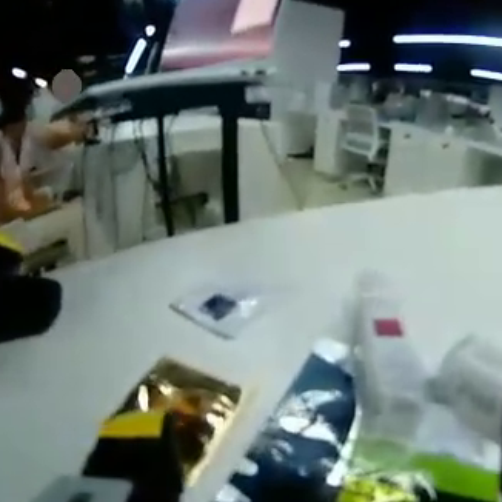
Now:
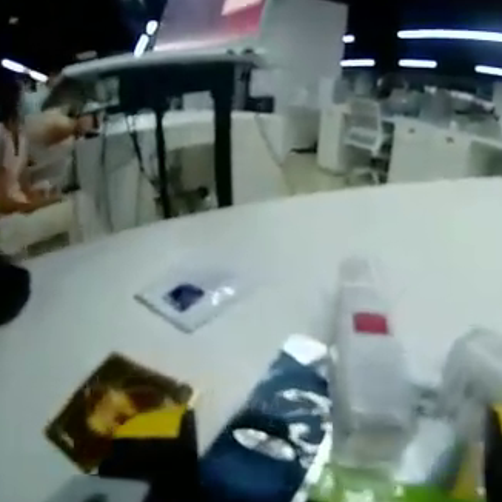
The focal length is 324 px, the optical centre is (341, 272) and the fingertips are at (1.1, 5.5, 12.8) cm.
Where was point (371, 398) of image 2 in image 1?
[393, 387]
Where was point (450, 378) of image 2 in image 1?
[446, 376]
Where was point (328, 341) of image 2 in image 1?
[351, 342]
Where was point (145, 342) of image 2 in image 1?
[189, 348]
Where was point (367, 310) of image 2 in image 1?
[384, 316]
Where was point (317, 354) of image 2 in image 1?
[342, 354]
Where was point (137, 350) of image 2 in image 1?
[185, 355]
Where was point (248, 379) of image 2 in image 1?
[286, 377]
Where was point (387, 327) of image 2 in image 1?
[401, 330]
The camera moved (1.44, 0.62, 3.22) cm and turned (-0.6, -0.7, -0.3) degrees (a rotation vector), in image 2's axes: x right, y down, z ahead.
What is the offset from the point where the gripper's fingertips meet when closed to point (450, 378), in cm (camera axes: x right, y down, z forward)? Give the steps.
Match in image 1: (446, 376)
Lens distortion: too large to triangulate
Depth by eye ≈ 13.3 cm
Right of the camera ≈ 4.9 cm
Down from the camera ≈ 4.7 cm
From the fingertips = (right, down, depth) - fingertips = (4.9, 4.7, 13.3) - (1.1, 5.5, 12.8) = (3.8, -0.8, 0.5) cm
Between the fingers? maybe
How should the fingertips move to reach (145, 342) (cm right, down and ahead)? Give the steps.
Match in image 1: (189, 348)
Lens distortion: too large to triangulate
Depth by eye ≈ 15.2 cm
Right of the camera ≈ -10.8 cm
Down from the camera ≈ 3.9 cm
From the fingertips = (right, down, depth) - fingertips = (-10.8, 3.9, 15.2) - (1.1, 5.5, 12.8) = (-11.9, -1.6, 2.4) cm
Between the fingers? no
